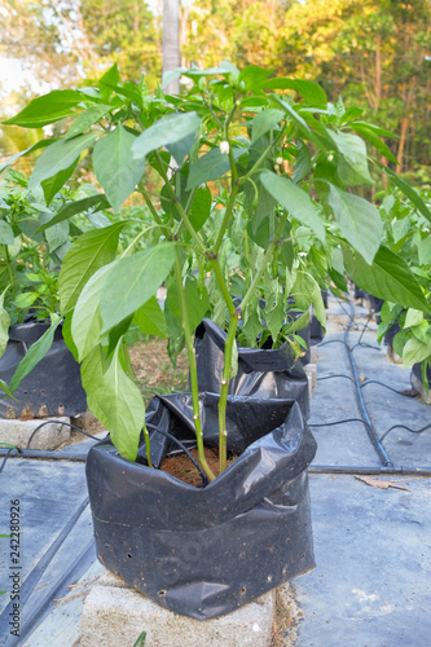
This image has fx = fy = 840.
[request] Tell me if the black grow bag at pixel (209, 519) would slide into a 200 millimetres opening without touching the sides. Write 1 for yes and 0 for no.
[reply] 0
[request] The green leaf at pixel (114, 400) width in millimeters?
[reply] 55 millimetres
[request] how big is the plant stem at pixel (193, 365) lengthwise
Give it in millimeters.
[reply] 270 millimetres
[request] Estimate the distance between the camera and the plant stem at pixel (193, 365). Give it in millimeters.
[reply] 953 millimetres
